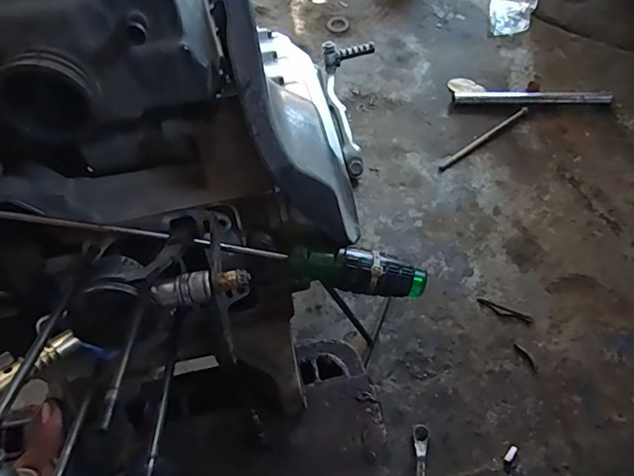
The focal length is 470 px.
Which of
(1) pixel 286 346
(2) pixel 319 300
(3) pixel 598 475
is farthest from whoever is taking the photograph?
(2) pixel 319 300

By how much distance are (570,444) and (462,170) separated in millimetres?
513

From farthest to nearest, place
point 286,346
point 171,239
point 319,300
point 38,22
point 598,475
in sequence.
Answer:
point 319,300 → point 598,475 → point 286,346 → point 171,239 → point 38,22

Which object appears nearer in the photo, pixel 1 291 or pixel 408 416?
pixel 1 291

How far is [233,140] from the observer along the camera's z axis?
0.355 m

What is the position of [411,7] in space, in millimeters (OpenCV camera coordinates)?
(240, -578, 1168)

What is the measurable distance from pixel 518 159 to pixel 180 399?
766mm

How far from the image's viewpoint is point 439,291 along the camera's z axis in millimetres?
772

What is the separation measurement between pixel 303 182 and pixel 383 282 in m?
0.095

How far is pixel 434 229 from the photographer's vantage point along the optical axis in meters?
0.840

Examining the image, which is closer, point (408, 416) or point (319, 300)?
point (408, 416)

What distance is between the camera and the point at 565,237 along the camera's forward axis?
0.810 m

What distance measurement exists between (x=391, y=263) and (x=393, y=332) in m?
0.424

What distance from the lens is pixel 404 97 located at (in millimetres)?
1019

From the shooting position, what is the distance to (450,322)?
2.440ft

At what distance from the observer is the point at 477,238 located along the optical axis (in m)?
0.822

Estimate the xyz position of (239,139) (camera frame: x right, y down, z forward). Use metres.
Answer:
(-0.056, -0.073, 0.354)

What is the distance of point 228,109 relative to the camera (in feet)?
1.186

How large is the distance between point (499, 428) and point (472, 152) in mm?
526

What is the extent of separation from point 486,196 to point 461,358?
0.324 m

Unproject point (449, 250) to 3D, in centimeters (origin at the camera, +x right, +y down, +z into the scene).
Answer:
(23.7, 2.3, 81.0)

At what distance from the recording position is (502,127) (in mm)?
942

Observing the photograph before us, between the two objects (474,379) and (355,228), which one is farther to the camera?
(474,379)
